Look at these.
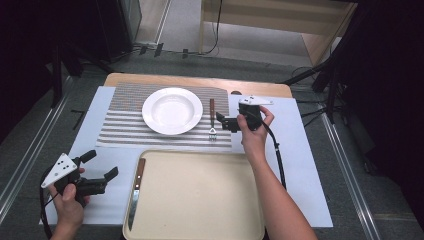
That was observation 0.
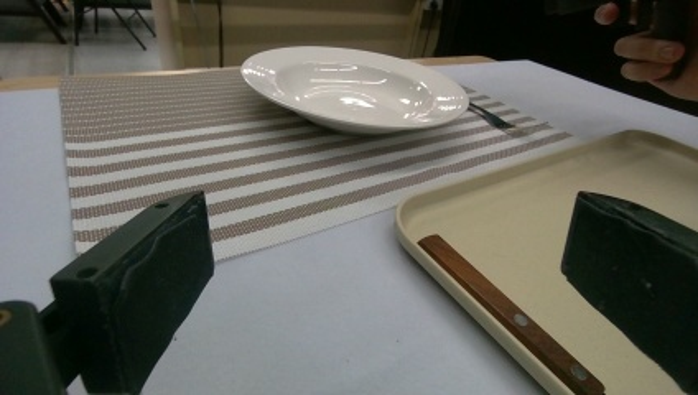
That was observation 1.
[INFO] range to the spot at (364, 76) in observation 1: 16.0 in
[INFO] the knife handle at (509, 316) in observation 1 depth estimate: 6.3 in
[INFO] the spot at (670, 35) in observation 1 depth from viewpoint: 12.3 in
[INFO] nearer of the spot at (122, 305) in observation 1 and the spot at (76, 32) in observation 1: the spot at (122, 305) in observation 1
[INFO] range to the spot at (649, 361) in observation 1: 6.5 in
